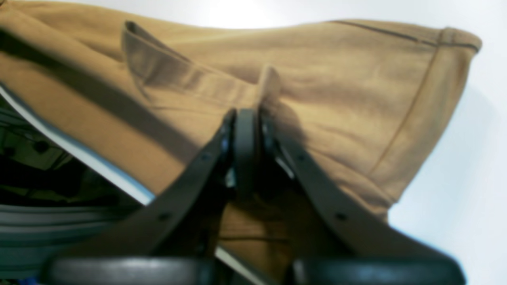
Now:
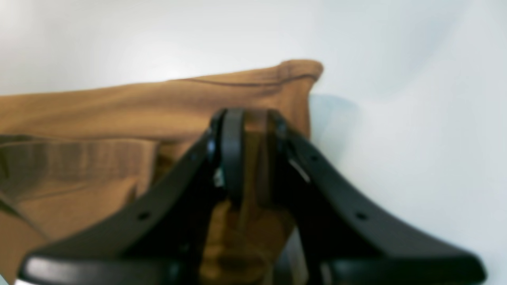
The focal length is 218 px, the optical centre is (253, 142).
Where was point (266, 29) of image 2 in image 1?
out of view
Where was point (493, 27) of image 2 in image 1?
out of view
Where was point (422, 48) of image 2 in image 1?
out of view
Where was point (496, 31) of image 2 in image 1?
out of view
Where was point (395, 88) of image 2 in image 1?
out of view
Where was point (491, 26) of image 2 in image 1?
out of view
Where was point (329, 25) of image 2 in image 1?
out of view
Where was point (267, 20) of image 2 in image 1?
out of view
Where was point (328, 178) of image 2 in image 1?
on the gripper
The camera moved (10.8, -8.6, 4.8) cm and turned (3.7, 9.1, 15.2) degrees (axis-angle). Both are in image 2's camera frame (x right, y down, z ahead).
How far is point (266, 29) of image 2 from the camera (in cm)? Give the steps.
Match in image 1: out of view, so can't triangulate
Estimated depth ≈ 15.3 cm
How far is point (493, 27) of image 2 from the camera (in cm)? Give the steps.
Match in image 1: out of view, so can't triangulate
Estimated depth ≈ 12.7 cm
